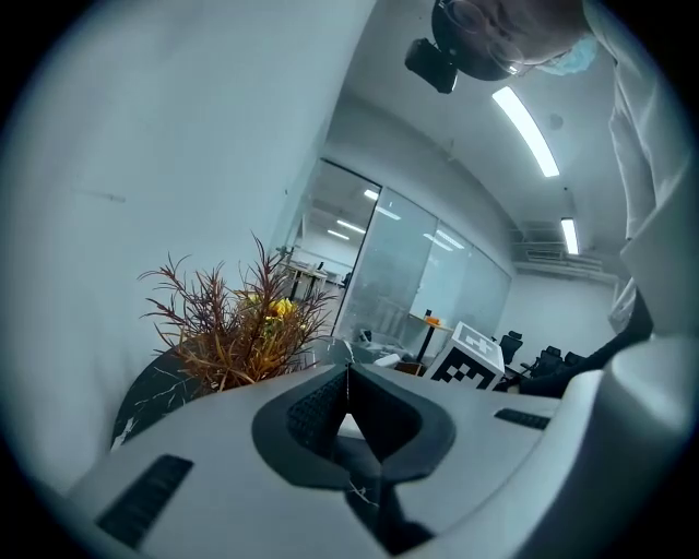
What's the distance from my viewpoint to the spot at (347,334)? No need to be exact. Say it as you would aloud. Answer: Two hundred thirty-five centimetres.
What's the distance from my viewpoint to the spot at (360,329)? No need to be exact. Say it as you would aloud. Answer: Two hundred thirty-eight centimetres.
What's the distance from my viewpoint to the spot at (362,161)? No need to be exact. Say it as you would aloud. Answer: One hundred ninety-nine centimetres.
What's the distance from my viewpoint to the spot at (340,164)? No need to be exact. Say it as you would aloud. Answer: One hundred ninety-three centimetres.
What's the distance from my viewpoint to the spot at (308,146)? No need to be exact. Say it as you would aloud. Answer: One hundred six centimetres.
What's the distance from my viewpoint to the spot at (453,218)? No need to be exact. Say it as you would aloud. Answer: Two hundred fifty-three centimetres.
Along the viewing direction, how far away is the spot at (369,207)? No need to be exact. Say it as you would aloud. Answer: Two hundred twenty-one centimetres.
How far does the spot at (308,146) sit from the spot at (453,218)? No need to be exact. Say it as you would aloud. Answer: Two hundred sixty-four centimetres.
